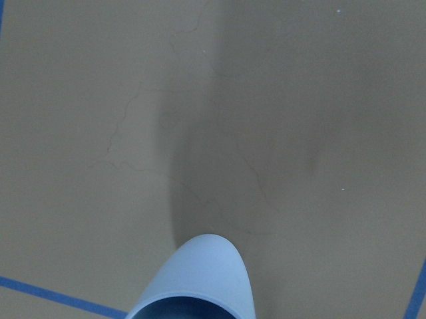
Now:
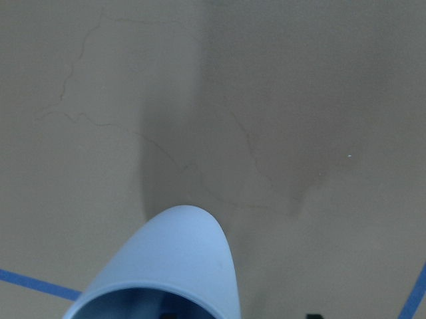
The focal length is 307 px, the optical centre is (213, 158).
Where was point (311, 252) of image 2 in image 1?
[315, 271]
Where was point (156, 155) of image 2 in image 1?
[183, 193]
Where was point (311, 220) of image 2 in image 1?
[313, 244]
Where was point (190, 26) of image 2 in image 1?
[208, 93]
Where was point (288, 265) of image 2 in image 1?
[296, 283]
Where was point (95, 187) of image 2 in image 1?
[134, 220]
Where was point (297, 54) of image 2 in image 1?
[292, 111]
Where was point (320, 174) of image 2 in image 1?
[318, 205]
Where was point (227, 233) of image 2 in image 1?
[244, 256]
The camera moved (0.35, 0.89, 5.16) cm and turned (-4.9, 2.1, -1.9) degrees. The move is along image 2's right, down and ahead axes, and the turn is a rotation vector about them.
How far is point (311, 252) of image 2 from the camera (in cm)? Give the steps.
In image 1: (315, 271)
Lens distortion: small
With the camera's turn undone = (315, 271) rotated by (4.9, -2.1, 1.9) degrees = (297, 244)
Shift in x = 297 - 311 = -14 px
Pixels from centre = 297 - 213 = 84 px
Depth = (focal length * move right - pixels from centre * move ahead) / shift = (307 * 0.35 - 84 * 5.16) / (-14) = (107.45 - 433.44) / (-14) = -325.99 / (-14) = 23.3 cm
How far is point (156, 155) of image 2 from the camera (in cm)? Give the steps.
In image 1: (183, 193)
Lens distortion: small
With the camera's turn undone = (183, 193) rotated by (4.9, -2.1, 1.9) degrees = (171, 165)
Shift in x = 171 - 156 = 15 px
Pixels from centre = 171 - 213 = -42 px
Depth = (focal length * move right - pixels from centre * move ahead) / shift = (307 * 0.35 - (-42) * 5.16) / 15 = (107.45 - (-216.72)) / 15 = 324.17 / 15 = 21.6 cm
